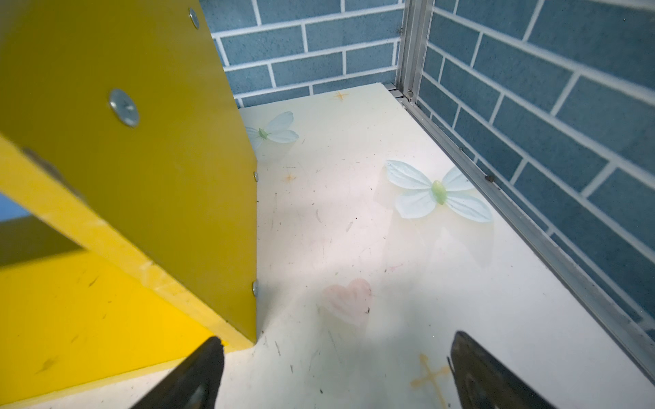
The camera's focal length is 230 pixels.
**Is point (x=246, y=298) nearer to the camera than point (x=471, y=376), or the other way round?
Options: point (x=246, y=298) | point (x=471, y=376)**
point (x=471, y=376)

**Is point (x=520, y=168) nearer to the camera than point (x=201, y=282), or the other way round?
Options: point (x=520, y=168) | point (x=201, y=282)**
point (x=201, y=282)

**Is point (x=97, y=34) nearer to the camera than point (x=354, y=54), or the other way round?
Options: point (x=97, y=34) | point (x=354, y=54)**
point (x=97, y=34)

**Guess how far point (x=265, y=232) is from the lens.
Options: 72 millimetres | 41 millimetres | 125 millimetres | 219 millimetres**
219 millimetres

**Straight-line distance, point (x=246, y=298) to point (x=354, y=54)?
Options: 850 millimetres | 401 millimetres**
401 millimetres

